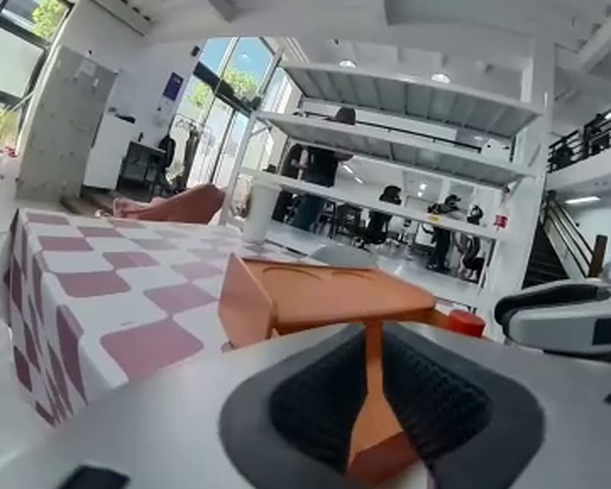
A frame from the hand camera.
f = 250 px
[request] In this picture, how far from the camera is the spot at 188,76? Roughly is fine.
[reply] Approximately 166 in
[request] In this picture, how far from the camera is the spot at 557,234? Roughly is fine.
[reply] Approximately 152 in
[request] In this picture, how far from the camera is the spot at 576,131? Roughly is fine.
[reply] Approximately 127 in
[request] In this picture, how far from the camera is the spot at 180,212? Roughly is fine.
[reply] Approximately 67 in
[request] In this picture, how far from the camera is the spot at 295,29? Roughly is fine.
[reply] Approximately 85 in
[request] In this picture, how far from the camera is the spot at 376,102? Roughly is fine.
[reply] Approximately 71 in
